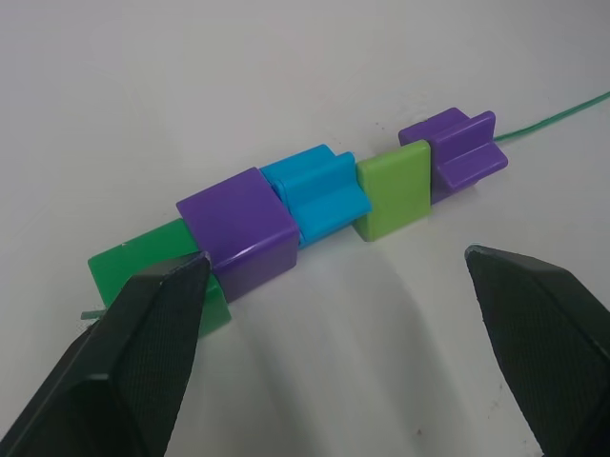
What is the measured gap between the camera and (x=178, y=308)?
0.258 ft

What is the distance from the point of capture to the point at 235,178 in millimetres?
135

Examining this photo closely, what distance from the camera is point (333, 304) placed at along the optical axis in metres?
0.15

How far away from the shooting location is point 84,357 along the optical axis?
0.06 m

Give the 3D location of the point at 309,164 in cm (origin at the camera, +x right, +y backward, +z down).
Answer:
(0.2, -14.1, -2.3)

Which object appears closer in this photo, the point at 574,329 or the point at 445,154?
the point at 574,329

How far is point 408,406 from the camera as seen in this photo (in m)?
0.13

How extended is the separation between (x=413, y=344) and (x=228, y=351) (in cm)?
6.8

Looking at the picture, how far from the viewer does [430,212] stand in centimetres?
17.3

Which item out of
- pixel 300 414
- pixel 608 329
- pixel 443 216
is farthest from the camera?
pixel 443 216

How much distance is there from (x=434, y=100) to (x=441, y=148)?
7.1 centimetres

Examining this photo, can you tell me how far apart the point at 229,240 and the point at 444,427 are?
0.10m

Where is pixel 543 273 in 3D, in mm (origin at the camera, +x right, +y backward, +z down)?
(48, -75, 9)

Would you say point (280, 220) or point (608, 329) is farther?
point (280, 220)

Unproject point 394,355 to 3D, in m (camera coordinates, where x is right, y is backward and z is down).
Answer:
(0.032, -0.136, 0.047)

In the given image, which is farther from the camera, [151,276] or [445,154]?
[445,154]

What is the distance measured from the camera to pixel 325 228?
0.14 meters

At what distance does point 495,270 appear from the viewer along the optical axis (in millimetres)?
87

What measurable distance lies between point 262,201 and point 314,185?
2.1 cm

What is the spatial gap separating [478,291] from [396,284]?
0.184ft

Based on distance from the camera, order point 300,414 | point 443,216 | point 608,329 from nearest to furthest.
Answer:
1. point 608,329
2. point 300,414
3. point 443,216

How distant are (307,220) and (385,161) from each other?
1.49 inches

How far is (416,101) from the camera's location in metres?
0.20
